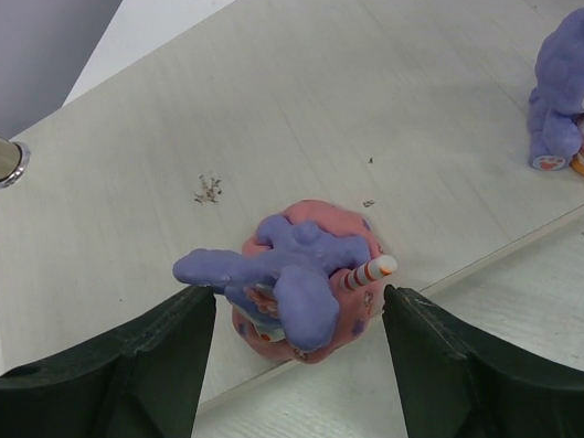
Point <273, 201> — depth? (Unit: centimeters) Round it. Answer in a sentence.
It's roughly 20 centimeters from the lens.

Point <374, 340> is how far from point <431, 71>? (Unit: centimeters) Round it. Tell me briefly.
Close to 14 centimeters.

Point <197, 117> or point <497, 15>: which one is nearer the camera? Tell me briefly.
Point <497, 15>, it seems.

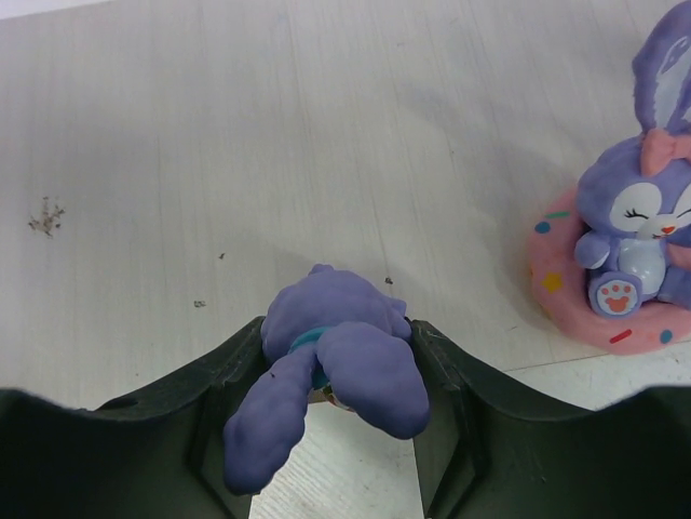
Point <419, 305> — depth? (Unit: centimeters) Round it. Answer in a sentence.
It's roughly 16 centimeters from the lens.

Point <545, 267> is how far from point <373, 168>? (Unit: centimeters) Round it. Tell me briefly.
Close to 8 centimeters.

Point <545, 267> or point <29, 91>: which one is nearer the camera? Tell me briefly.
Point <545, 267>, it seems.

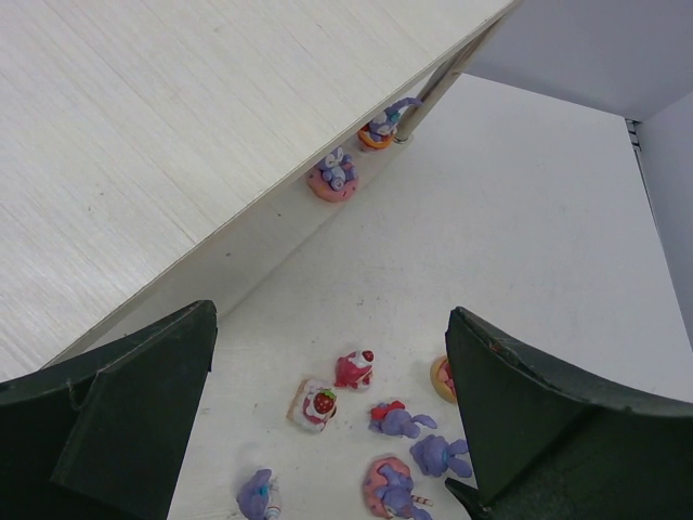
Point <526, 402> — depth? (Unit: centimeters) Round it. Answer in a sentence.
It's roughly 8 centimeters from the lens.

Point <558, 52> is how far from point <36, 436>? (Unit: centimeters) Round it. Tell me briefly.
Close to 90 centimeters.

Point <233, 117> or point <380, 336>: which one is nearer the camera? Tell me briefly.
Point <233, 117>, it seems.

